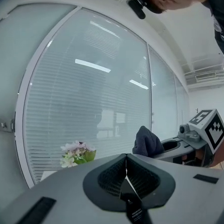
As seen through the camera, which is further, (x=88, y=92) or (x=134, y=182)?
(x=88, y=92)

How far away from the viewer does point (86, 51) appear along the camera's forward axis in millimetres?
494

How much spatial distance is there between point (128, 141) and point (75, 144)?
443 millimetres

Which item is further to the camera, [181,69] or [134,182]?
[181,69]

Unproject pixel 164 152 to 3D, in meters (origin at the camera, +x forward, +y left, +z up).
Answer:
(0.120, -0.108, -0.085)

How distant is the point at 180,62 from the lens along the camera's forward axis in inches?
73.46

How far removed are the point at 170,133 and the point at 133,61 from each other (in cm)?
125.2

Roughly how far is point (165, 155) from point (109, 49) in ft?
2.681

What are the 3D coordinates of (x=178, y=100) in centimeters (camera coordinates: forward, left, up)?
(132.0, -149.9, 29.2)

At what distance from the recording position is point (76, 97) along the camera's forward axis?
46.7 centimetres

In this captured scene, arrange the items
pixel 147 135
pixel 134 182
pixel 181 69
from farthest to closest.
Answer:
pixel 181 69 > pixel 147 135 > pixel 134 182

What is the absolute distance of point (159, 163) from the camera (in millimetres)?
60

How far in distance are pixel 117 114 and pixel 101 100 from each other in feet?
0.569

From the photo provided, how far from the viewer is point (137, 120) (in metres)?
0.689

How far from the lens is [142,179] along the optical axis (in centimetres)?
5.8

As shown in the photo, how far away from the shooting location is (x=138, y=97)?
708 mm

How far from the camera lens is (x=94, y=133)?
505 millimetres

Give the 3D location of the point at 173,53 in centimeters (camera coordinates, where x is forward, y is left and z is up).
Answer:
(162.2, -185.7, 194.6)

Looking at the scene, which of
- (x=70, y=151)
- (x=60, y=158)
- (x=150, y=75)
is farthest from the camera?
(x=150, y=75)

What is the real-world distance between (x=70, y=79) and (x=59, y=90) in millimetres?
99

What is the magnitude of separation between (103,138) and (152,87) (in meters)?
0.804

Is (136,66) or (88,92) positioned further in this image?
(136,66)

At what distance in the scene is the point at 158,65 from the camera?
39.20 inches
